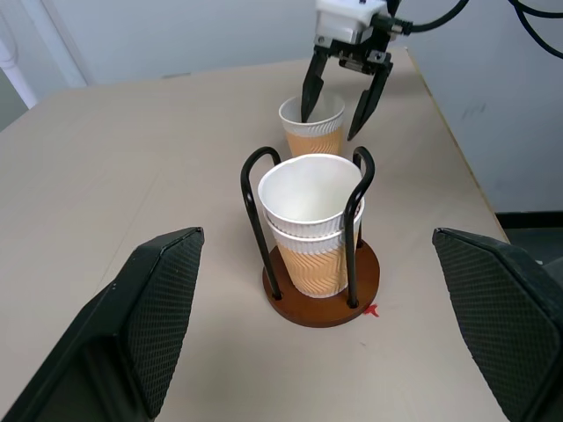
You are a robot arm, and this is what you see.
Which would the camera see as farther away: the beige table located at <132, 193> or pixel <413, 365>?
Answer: beige table located at <132, 193>
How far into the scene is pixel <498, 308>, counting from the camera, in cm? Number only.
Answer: 7.3
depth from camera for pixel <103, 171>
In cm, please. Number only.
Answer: 48.5
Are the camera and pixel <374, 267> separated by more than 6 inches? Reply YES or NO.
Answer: YES
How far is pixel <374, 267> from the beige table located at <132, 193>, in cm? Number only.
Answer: 31.1
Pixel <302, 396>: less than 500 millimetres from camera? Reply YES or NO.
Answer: YES
